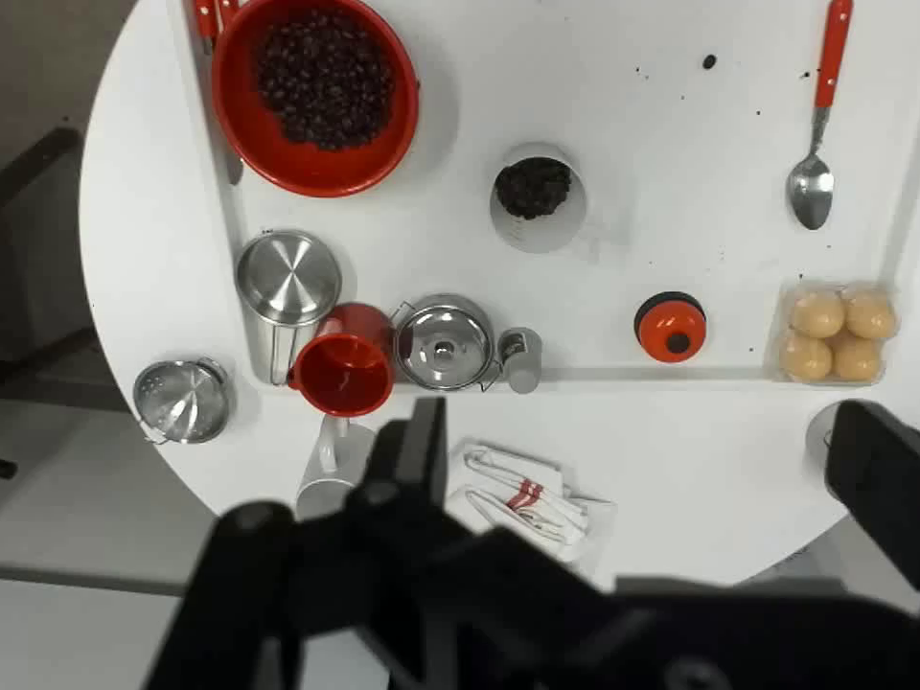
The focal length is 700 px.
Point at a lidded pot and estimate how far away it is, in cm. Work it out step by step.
Position in the image: (443, 343)
Edge pixels: (393, 345), (494, 340)
Size in pixels = √((494 − 393)² + (345 − 340)²) = 101 px
Actual size ≈ 10.0 cm
Depth = focal length × actual size / size in pixels = 700 × 10.0 / 101 = 69.3 cm
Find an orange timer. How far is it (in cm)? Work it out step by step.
Position in the image: (671, 329)
Edge pixels: (633, 327), (706, 327)
Size in pixels = 706 − 633 = 73 px
Actual size ≈ 7.0 cm
Depth = focal length × actual size / size in pixels = 700 × 7.0 / 73 = 67.1 cm
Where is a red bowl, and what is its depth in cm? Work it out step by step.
Position in the image: (291, 165)
Edge pixels: (213, 99), (418, 99)
Size in pixels = 418 − 213 = 205 px
Actual size ≈ 16.9 cm
Depth = focal length × actual size / size in pixels = 700 × 16.9 / 205 = 57.7 cm
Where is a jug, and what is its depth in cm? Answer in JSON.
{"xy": [542, 229], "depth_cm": 67.2}
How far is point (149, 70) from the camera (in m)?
0.610
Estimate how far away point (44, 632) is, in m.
1.049
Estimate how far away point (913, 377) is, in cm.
75.8
